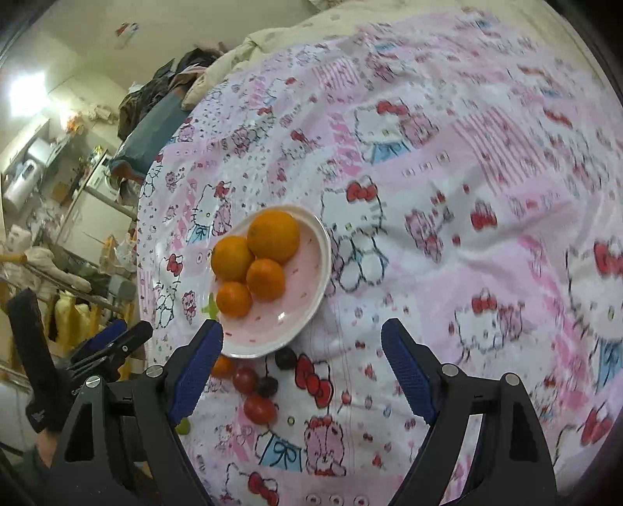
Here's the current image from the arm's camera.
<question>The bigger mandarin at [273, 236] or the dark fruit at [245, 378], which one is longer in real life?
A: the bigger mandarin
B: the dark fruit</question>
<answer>A</answer>
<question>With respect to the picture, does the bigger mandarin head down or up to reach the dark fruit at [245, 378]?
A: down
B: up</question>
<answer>A</answer>
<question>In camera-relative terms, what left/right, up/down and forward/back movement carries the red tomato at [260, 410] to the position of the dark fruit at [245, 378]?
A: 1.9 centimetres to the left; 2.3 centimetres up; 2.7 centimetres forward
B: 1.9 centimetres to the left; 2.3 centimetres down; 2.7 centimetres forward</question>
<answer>A</answer>
